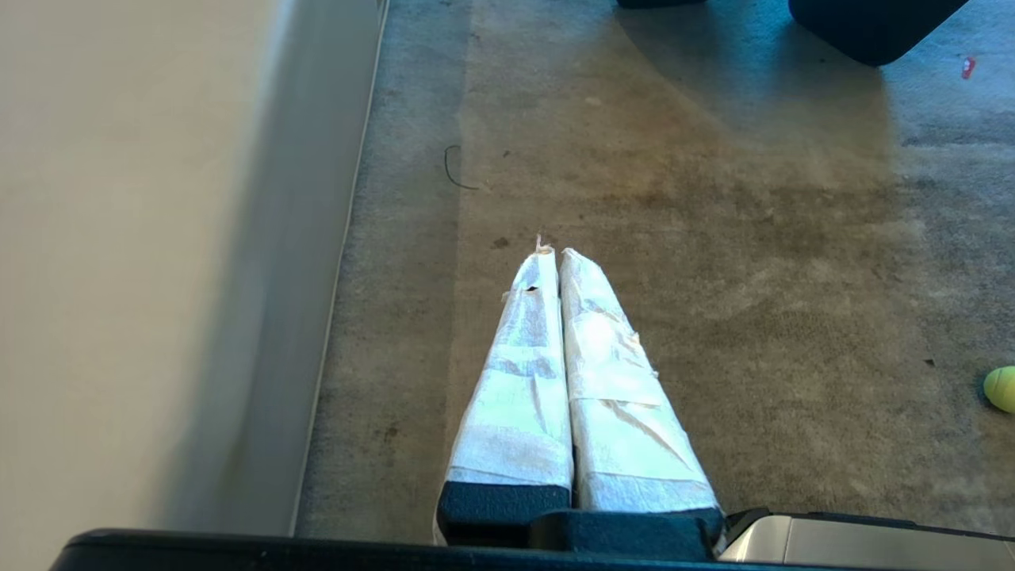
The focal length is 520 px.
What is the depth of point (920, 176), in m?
0.917
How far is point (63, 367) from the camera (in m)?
0.279
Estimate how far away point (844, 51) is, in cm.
103.7
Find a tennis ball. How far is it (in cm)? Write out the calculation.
Pixel: (999, 383)
Opposite edges: (999, 368), (999, 408)
Apparent size = 408 - 368 = 40 px
Real size ≈ 5.6 cm
Distance from the camera = focal length × real size / apparent size = 520 × 5.6 / 40 = 72.8 cm
